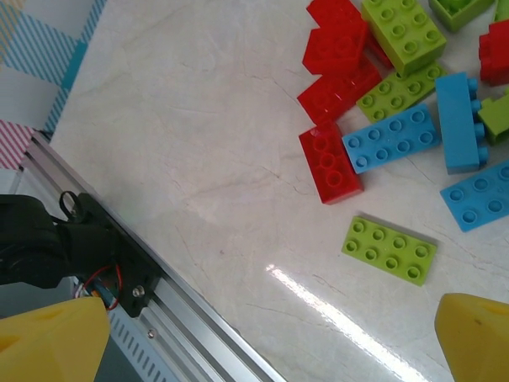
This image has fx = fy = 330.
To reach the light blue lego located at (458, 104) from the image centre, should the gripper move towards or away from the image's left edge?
away from
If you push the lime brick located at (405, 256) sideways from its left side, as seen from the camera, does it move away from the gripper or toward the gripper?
away from the gripper
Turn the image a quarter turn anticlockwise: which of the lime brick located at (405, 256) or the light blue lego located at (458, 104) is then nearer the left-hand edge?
the light blue lego
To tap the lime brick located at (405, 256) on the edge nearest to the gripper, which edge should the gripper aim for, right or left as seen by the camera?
left
